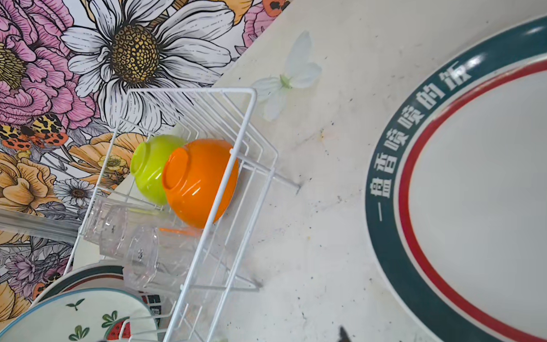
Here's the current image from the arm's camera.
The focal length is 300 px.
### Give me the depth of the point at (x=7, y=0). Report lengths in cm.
36.1 centimeters.

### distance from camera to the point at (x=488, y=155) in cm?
22.4 centimeters.

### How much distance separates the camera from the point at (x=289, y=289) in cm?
30.3 centimeters.

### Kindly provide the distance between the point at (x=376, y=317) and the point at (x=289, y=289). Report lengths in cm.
8.4 centimeters.

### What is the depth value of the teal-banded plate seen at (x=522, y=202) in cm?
20.9 centimeters.

